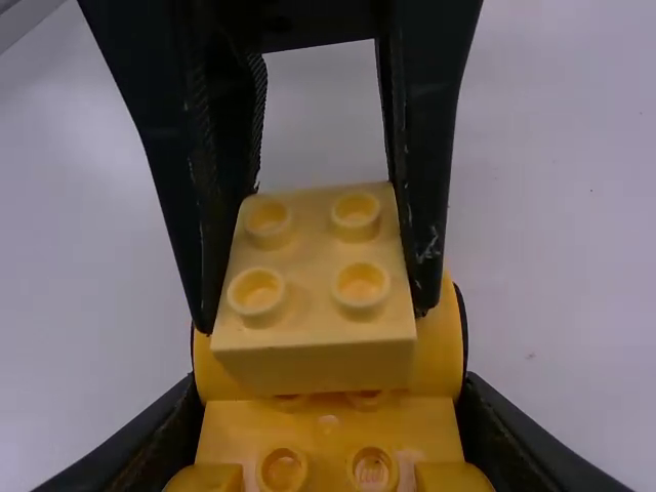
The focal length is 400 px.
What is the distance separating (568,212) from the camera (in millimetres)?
141

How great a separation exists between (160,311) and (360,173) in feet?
0.294

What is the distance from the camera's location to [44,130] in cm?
19.9

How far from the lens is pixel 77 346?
119 millimetres

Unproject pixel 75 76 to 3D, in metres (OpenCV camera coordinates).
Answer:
(-0.150, -0.103, 0.235)

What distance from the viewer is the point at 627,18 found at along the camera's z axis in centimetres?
23.6

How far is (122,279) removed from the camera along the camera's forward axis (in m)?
0.135

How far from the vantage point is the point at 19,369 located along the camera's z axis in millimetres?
115

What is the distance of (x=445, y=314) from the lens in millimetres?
84

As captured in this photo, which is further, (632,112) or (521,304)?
(632,112)

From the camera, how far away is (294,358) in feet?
0.215

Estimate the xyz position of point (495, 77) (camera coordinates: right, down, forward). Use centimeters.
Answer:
(8.5, -8.8, 20.3)

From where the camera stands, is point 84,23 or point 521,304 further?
point 84,23

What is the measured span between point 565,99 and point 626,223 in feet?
0.262

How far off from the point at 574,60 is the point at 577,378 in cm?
18.1

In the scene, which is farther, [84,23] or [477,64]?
[84,23]
